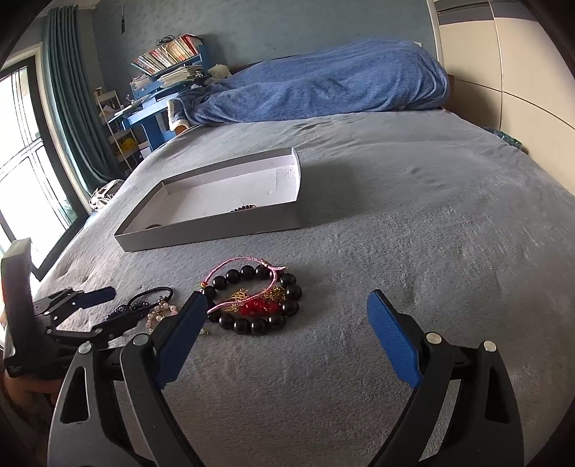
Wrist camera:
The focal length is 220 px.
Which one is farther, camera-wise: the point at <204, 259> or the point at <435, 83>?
The point at <435, 83> is further away.

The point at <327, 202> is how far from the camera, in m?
Around 0.291 meters.

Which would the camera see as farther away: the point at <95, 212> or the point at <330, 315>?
The farther one is the point at <95, 212>.

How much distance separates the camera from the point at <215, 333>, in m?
Roughly 0.170 meters from the viewpoint.

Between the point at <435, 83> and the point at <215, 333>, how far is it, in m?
Straight line: 1.085 meters.

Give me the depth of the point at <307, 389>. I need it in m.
0.121 meters from the camera.

